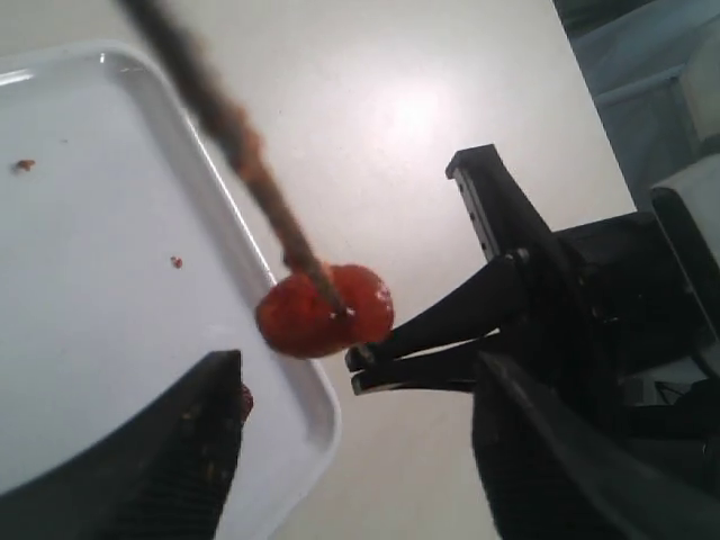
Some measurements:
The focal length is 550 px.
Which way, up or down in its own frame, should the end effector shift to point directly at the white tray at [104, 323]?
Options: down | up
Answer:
down
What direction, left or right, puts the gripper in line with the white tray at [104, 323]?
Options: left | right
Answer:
left
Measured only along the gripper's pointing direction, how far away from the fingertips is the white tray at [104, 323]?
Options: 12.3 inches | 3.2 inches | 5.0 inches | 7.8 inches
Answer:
5.0 inches
